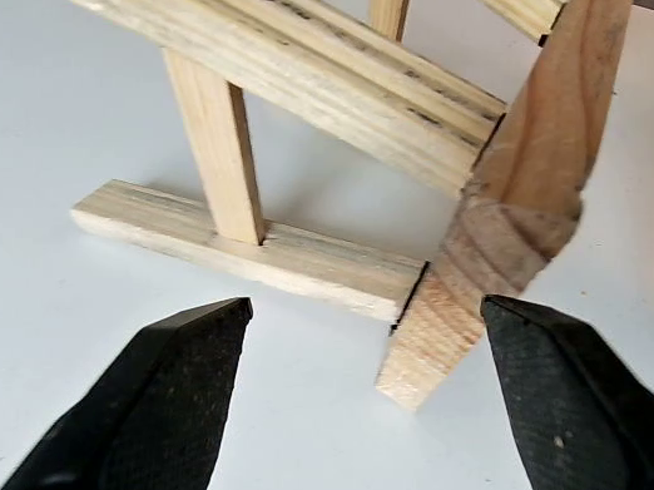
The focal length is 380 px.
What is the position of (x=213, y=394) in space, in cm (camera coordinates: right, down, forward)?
(-2.4, 3.2, 8.1)

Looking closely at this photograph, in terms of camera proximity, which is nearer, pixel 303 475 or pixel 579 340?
pixel 579 340

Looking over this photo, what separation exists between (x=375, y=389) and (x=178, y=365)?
0.140 metres

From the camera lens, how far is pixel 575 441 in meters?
0.056

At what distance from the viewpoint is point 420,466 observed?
0.162 m

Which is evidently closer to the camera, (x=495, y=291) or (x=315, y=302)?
(x=495, y=291)

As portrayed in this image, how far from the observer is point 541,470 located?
0.215ft

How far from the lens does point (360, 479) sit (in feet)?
0.520

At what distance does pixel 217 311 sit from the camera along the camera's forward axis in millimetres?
88

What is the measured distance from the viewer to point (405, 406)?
18.0 cm

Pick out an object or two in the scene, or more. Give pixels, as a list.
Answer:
- short crossbar (223, 147)

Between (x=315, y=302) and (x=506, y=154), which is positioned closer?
(x=506, y=154)

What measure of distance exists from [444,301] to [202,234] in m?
0.161

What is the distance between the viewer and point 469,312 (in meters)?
0.118

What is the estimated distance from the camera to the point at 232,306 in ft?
0.313

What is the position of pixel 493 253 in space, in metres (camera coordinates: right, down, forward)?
(0.044, 0.002, 0.099)

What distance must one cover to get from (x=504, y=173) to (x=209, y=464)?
0.095m

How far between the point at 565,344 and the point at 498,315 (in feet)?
0.078
